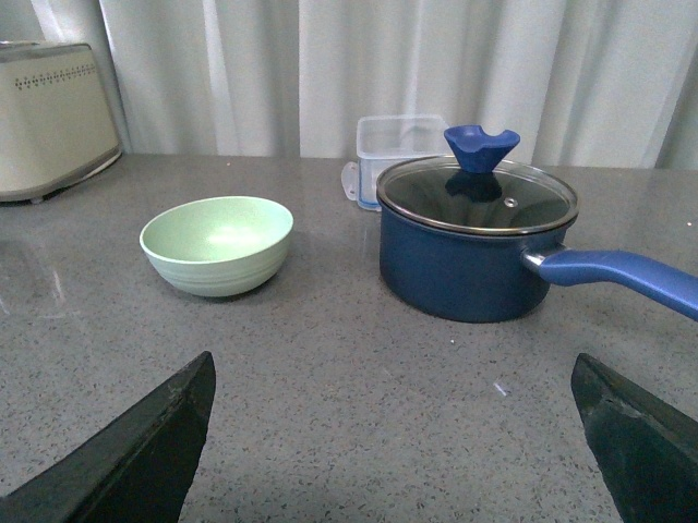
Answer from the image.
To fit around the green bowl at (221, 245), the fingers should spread 12.4 centimetres.
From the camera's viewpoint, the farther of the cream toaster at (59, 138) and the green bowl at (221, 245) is the cream toaster.
